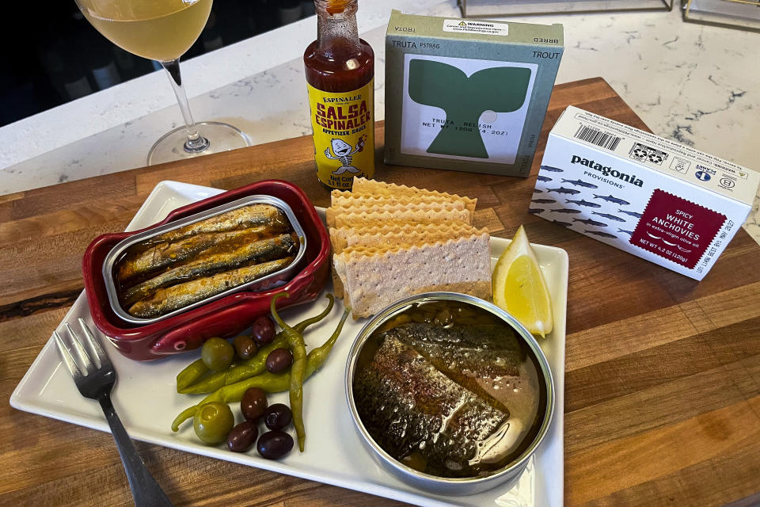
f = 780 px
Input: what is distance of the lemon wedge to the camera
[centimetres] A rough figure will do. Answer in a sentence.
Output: From the lens, the lemon wedge is about 40 cm away.
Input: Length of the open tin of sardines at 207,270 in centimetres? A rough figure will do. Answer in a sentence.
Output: The object referred to as the open tin of sardines at 207,270 is roughly 13 cm long.
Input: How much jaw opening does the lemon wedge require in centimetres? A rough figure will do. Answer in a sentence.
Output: Side to side, the width of the lemon wedge is about 3 cm.
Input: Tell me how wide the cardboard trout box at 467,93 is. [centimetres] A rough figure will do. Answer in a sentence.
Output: The width of the cardboard trout box at 467,93 is 10 cm.
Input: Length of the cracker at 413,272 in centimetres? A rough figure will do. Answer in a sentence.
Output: At its longest, the cracker at 413,272 measures roughly 8 cm.
